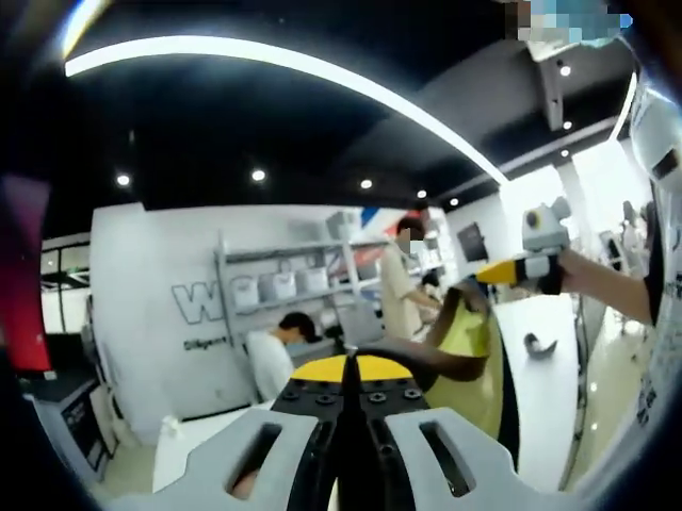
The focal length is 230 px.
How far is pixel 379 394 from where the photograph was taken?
7.2cm

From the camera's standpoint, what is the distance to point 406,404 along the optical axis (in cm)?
6.6

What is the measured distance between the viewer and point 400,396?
72 millimetres
